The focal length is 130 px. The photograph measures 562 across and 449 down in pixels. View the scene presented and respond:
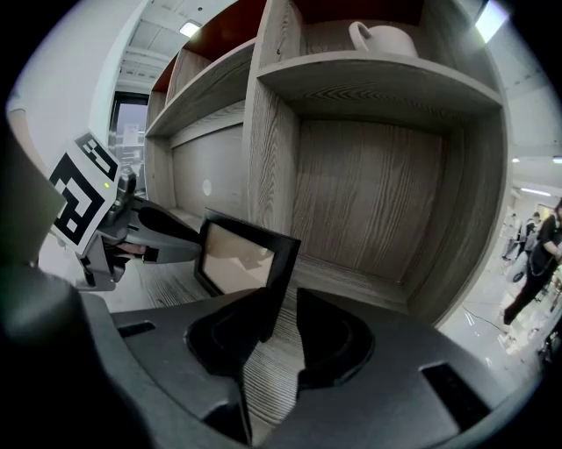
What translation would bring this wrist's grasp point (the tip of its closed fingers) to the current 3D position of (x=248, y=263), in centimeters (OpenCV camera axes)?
(-2.7, -1.3, 2.1)

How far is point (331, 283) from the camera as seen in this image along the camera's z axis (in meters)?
0.210

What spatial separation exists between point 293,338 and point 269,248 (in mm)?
113

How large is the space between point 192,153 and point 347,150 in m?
0.485

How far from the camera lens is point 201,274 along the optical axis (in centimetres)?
16.7

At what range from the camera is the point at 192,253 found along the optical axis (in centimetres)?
15.0

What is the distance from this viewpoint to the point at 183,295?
170 mm

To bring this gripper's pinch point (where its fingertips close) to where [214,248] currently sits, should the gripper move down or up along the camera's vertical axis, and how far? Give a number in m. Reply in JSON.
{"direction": "up", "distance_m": 0.021}

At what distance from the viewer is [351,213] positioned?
8.57 inches

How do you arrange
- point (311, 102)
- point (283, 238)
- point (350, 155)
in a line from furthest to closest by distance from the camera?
point (350, 155), point (311, 102), point (283, 238)

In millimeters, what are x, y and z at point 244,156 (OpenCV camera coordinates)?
(-41, -72, 130)

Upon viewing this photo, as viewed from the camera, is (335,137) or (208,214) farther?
(335,137)

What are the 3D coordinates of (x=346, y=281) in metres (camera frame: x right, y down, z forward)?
(0.114, 0.103, 0.214)

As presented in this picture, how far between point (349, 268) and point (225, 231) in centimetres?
23.9

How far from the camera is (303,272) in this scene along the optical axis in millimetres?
236

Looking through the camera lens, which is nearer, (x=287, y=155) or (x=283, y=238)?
(x=283, y=238)

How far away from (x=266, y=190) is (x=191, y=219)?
1.289 ft

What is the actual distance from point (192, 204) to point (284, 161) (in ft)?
1.485

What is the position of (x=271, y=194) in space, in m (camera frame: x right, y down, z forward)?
(-0.015, -0.042, 0.184)

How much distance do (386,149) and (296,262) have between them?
25.9cm

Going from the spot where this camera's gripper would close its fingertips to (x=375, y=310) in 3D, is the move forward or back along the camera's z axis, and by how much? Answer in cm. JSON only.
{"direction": "back", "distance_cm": 5.0}

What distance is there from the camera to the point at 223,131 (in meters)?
0.294

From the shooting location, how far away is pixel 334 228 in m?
0.241

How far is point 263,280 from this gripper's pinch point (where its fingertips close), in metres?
0.015

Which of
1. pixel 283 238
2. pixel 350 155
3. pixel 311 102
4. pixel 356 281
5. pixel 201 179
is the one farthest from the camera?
pixel 201 179

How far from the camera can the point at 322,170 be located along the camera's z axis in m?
0.219
